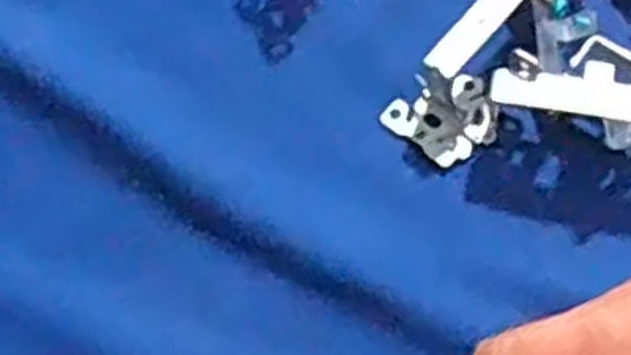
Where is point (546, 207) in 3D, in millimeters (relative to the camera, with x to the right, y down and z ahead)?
(81, 11, 364)

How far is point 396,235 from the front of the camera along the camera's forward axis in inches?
14.35

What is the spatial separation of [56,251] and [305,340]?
0.095 metres

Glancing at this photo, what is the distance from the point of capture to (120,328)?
369 millimetres

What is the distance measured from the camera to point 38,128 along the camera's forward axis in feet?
1.307

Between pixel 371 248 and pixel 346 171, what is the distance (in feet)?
0.102

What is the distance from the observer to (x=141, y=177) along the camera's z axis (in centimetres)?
38.5

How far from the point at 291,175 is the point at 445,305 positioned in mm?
73

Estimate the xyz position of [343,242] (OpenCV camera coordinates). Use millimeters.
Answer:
(10, 22, 365)

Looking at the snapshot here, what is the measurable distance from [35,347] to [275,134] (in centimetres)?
10.9

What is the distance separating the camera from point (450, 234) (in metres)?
0.364

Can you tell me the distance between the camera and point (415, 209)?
1.208 ft

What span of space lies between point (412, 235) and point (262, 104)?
0.077 m

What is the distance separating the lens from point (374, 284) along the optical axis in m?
0.357

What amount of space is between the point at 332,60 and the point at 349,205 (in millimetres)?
60

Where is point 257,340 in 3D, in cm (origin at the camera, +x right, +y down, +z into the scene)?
(-1.9, 5.4, 36.1)

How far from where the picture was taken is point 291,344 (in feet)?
1.176

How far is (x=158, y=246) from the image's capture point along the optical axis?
0.376m
